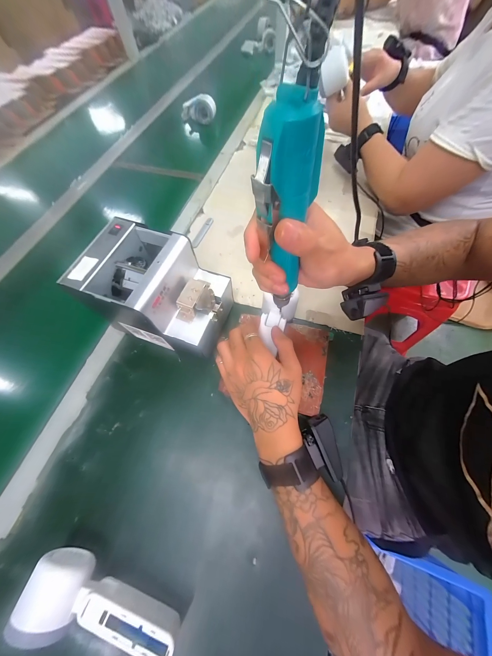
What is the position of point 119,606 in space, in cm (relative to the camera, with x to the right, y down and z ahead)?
(-13.0, 28.5, 22.0)

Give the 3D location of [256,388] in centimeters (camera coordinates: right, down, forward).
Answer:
(1.3, 7.1, 25.3)

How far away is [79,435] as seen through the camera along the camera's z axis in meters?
0.318

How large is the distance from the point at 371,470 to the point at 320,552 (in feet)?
0.840

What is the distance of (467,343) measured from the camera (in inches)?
42.52

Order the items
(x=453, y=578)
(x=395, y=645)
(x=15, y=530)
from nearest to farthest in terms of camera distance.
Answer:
(x=395, y=645) → (x=15, y=530) → (x=453, y=578)

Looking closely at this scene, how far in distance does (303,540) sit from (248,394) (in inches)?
5.93

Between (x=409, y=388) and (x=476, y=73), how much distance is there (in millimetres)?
530

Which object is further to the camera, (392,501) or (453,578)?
(453,578)

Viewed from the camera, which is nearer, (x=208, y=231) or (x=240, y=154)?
(x=208, y=231)

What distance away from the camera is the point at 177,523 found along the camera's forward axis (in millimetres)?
280

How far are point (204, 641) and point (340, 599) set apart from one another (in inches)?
6.43

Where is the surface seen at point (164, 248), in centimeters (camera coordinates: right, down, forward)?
(-10.5, -10.2, 27.7)

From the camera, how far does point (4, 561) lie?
26.3 centimetres

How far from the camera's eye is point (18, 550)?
268 millimetres

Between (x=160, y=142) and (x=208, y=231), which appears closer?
(x=208, y=231)

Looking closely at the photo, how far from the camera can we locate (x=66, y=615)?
0.216 meters

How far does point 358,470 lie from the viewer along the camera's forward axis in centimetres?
40.7

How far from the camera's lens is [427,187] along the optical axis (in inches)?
16.42

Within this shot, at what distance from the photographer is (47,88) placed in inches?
30.94

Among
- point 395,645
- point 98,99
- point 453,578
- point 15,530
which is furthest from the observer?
point 98,99

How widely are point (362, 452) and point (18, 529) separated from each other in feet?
1.766

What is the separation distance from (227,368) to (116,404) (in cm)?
19.8
